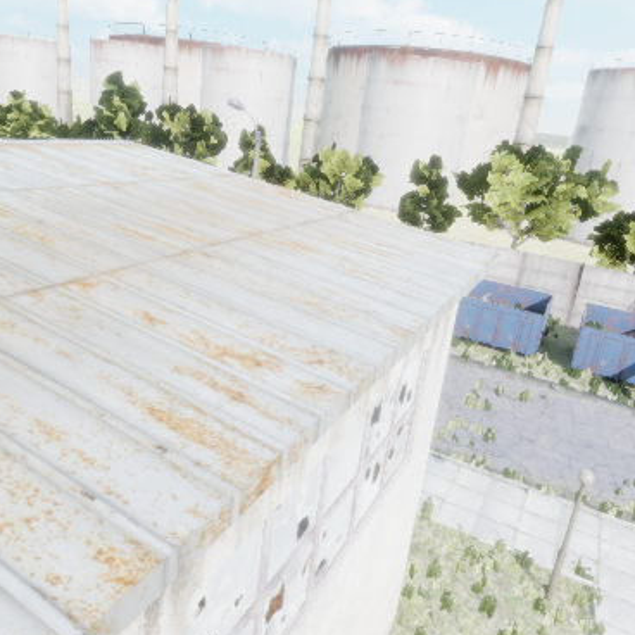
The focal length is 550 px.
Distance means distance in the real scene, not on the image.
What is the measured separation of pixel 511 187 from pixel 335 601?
102ft

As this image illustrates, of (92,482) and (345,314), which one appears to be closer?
(92,482)

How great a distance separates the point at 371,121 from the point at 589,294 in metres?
41.2

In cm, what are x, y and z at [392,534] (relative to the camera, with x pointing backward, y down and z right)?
(-928, 354, 122)

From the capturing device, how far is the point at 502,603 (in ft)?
42.4

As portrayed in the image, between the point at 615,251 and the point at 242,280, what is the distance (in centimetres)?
3127

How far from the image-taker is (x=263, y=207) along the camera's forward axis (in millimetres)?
9031

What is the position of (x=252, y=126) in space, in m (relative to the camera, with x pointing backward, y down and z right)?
(-73.39, -25.89, -8.82)

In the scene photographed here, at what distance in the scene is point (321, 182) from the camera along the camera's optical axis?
39.7 meters

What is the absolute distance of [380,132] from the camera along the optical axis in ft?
210

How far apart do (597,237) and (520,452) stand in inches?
684

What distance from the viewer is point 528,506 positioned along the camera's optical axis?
641 inches

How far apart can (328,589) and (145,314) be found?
408 centimetres

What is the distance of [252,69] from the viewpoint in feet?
232

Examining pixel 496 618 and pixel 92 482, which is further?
pixel 496 618

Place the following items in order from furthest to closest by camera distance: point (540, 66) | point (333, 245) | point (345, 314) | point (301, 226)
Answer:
1. point (540, 66)
2. point (301, 226)
3. point (333, 245)
4. point (345, 314)

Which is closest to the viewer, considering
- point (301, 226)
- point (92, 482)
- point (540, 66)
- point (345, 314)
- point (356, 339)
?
point (92, 482)

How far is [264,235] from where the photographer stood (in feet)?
24.7

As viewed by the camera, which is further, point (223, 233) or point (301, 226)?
point (301, 226)

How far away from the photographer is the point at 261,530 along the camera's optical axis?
183 inches

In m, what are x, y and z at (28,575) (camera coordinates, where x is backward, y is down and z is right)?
(-2.24, 1.04, -1.17)

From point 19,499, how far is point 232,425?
4.05ft

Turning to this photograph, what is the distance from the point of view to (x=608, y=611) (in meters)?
13.1
